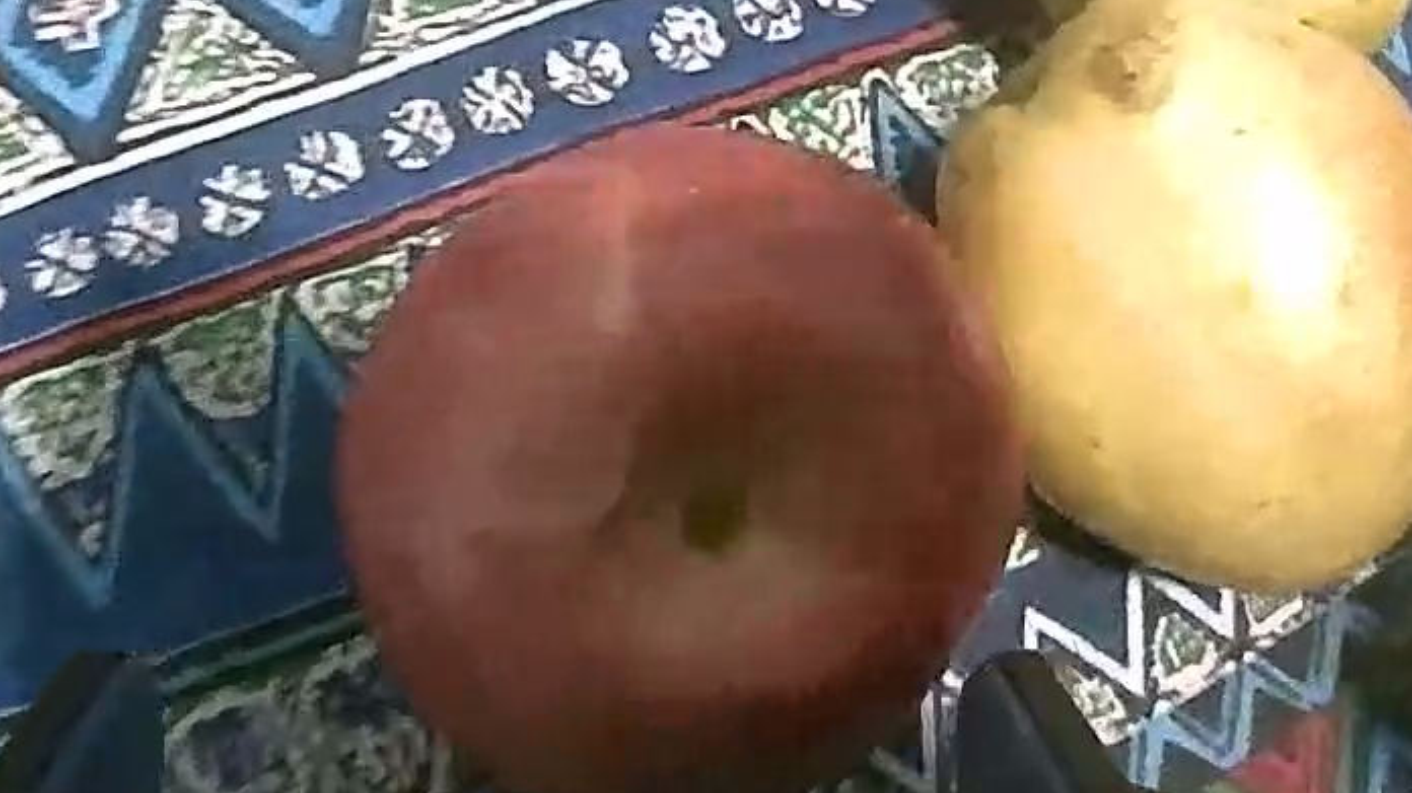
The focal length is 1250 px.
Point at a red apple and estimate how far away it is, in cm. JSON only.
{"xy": [678, 459], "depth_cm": 10.9}
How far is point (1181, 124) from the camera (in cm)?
11.8
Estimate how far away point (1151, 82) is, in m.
0.120
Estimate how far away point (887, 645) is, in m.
0.112
